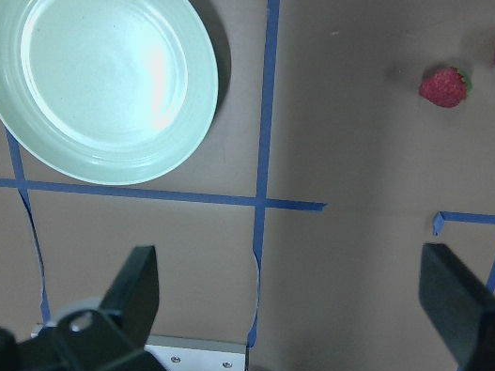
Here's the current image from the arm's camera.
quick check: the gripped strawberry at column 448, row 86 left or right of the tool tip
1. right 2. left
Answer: 1.
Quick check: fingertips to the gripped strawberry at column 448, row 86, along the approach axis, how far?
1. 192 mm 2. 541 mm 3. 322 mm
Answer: 1.
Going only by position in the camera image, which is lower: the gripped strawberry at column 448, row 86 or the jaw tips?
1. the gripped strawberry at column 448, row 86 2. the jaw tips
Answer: 2.
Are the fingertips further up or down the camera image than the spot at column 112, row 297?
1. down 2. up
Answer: 2.
